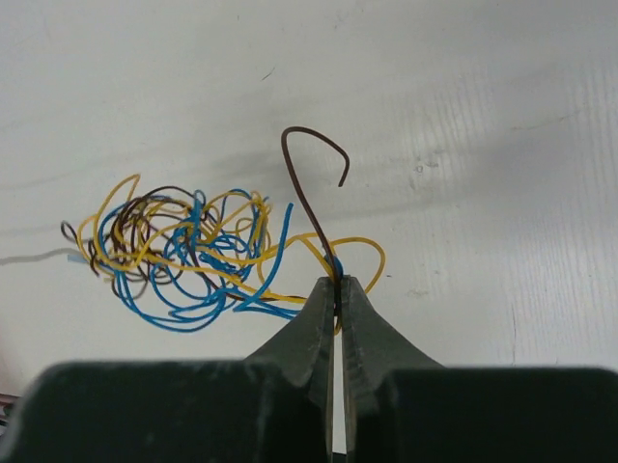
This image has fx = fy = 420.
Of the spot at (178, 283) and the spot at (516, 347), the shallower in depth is the spot at (516, 347).
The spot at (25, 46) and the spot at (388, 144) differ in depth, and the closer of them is the spot at (388, 144).
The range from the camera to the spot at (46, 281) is 55.3 centimeters.
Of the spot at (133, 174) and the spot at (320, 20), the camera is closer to the spot at (320, 20).
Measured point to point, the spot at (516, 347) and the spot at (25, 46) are 52.3 centimeters apart.
